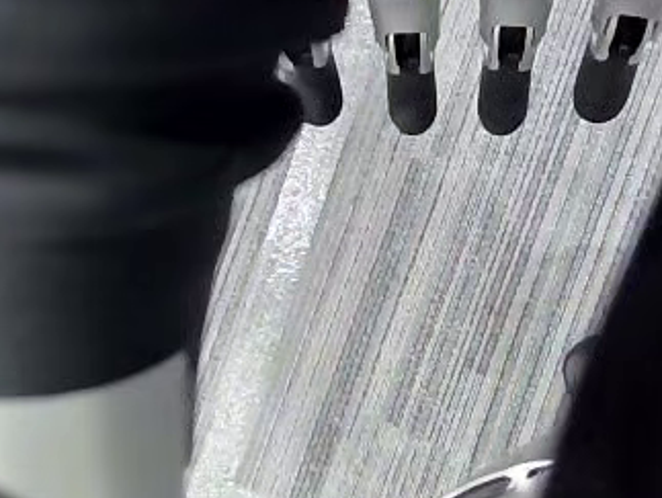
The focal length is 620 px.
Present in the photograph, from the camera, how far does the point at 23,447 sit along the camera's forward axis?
6.8 cm

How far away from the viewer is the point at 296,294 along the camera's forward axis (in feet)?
2.139

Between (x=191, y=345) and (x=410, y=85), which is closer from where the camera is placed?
(x=191, y=345)

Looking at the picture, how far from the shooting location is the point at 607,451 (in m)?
0.089

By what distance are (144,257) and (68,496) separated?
0.029 metres

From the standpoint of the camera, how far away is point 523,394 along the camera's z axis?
21.91 inches

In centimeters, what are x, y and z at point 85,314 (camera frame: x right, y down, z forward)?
(-2.4, 0.6, 6.4)

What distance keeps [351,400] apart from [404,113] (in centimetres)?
48.5

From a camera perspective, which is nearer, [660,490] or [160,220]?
[160,220]

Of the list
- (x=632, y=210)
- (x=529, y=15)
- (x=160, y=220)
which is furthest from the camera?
(x=632, y=210)

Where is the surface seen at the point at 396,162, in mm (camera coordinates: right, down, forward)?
(67, -87, 617)

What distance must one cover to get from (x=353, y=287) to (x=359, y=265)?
0.024 metres

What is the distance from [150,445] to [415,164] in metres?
0.557

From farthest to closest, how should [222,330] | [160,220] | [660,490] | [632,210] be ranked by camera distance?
[222,330] > [632,210] > [660,490] > [160,220]

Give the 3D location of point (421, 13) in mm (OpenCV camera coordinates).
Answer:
(21, -55, 142)

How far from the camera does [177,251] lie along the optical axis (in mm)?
66

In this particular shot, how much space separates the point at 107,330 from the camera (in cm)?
6.6

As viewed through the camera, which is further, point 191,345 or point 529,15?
point 529,15

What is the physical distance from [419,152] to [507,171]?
90 millimetres

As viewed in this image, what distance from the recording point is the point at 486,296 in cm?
57.5

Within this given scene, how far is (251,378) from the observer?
0.667m

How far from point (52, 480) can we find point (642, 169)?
1.835 ft

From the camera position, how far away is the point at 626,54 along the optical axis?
5.53 inches
